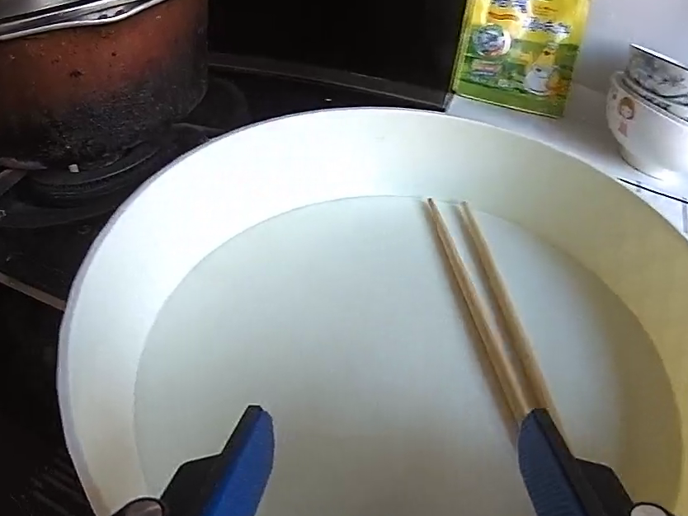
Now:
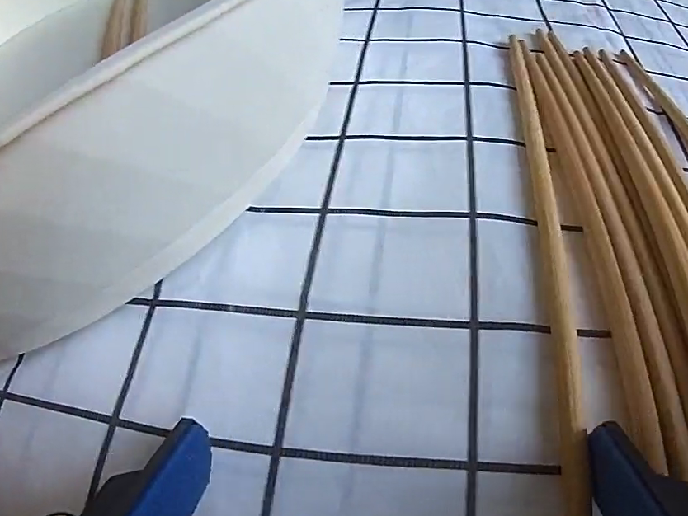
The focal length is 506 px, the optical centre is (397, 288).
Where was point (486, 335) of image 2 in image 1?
out of view
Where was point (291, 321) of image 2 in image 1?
out of view
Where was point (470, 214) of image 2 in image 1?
out of view
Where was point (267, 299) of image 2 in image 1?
out of view
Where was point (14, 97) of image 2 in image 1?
[375, 345]
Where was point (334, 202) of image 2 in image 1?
out of view
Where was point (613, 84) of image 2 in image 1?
out of view
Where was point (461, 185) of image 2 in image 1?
out of view
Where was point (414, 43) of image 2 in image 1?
out of view
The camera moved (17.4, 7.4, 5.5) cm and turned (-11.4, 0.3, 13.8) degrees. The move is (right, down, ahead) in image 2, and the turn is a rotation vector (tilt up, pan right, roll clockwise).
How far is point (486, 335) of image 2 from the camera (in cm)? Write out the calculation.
In image 1: out of view, so can't triangulate
Depth ≈ 13.3 cm
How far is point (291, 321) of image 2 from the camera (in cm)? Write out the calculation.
In image 1: out of view, so can't triangulate
Depth ≈ 13.6 cm
